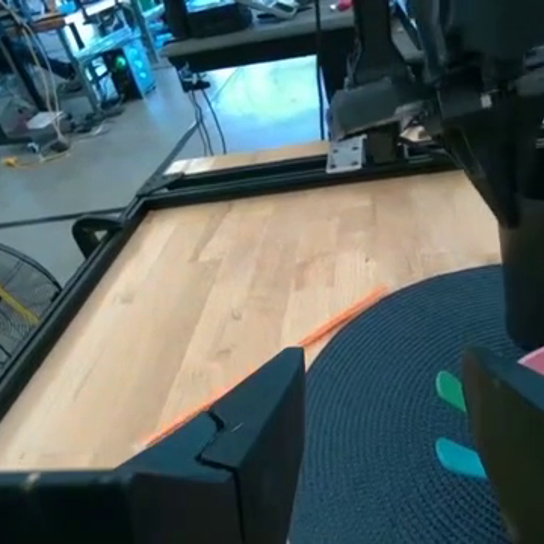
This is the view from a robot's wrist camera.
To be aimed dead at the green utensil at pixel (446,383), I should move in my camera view down.
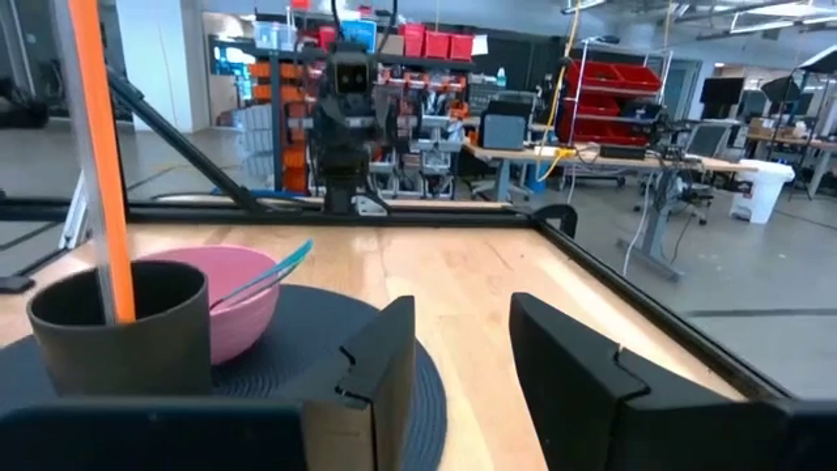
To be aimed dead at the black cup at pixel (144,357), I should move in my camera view down.
